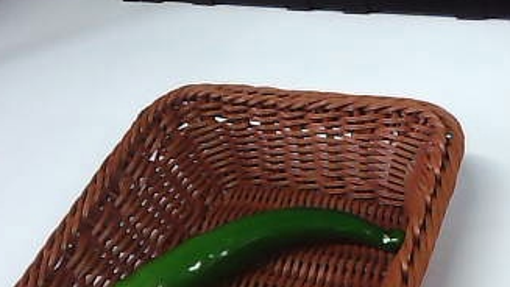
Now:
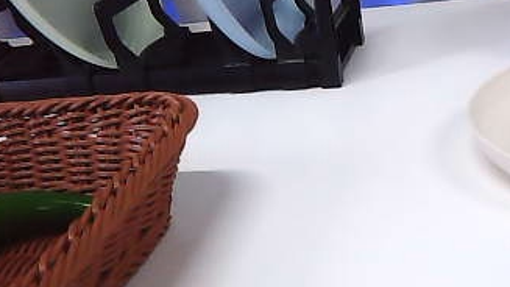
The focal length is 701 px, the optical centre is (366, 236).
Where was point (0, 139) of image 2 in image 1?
[253, 123]
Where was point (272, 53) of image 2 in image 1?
out of view
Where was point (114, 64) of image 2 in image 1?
out of view
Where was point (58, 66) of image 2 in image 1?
out of view
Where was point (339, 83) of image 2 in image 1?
out of view
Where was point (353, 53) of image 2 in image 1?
out of view
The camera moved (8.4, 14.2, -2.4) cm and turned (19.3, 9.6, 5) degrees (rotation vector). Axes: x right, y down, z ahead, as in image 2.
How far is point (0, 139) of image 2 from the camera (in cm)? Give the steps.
Same point in image 1: (253, 123)
Lens distortion: small
Corrected for the turn = (253, 123) rotated by (-19.3, -9.6, -5) degrees = (127, 378)
Disparity in y = 378 − 139 = 239 px
Pixels from centre = 378 − 236 = 142 px
Depth = (focal length × move down − pixels from centre × move ahead) / disparity = (701 × 14.2 − 142 × (-2.4)) / 239 = (9954.2 − (-340.8)) / 239 = 10295 / 239 = 43.1 cm
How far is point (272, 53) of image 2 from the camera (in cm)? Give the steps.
Same point in image 1: out of view, so can't triangulate
Estimated depth ≈ 58.3 cm
